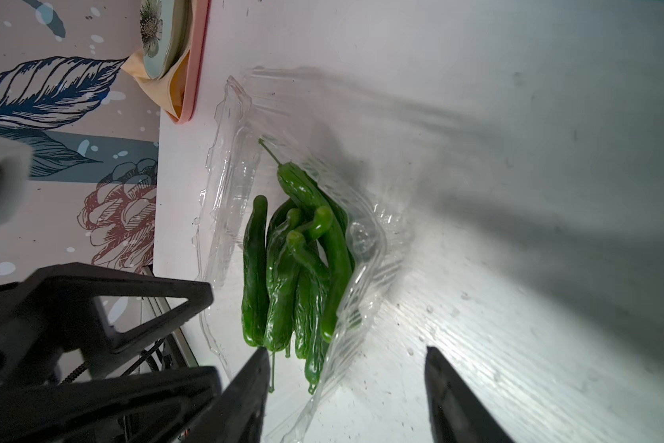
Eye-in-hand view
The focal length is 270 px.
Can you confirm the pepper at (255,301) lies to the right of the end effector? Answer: no
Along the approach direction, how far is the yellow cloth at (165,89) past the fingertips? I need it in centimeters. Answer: 32.3
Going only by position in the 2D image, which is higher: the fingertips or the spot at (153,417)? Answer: the fingertips
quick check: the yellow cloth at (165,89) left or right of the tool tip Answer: left
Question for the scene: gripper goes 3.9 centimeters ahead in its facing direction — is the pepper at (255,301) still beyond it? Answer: yes
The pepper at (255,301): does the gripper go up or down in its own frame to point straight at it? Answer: down
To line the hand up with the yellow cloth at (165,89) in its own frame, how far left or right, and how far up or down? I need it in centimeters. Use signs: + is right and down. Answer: [-24.6, -6.2]
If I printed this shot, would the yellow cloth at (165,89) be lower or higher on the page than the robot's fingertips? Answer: higher
